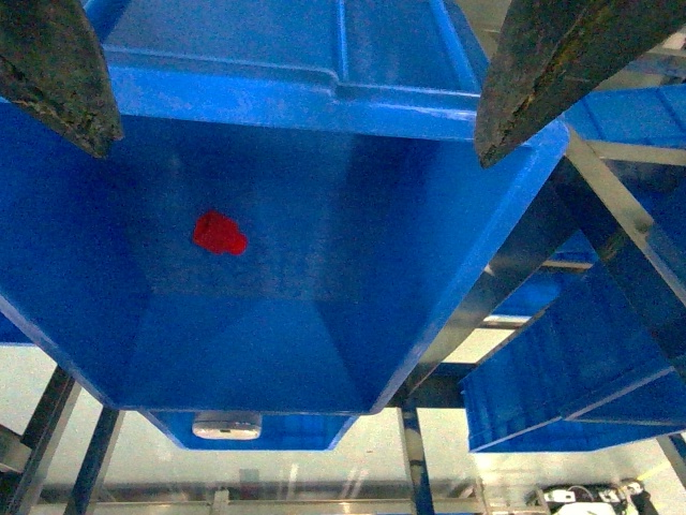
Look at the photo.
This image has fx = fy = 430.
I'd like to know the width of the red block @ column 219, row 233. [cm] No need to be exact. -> 6 centimeters.
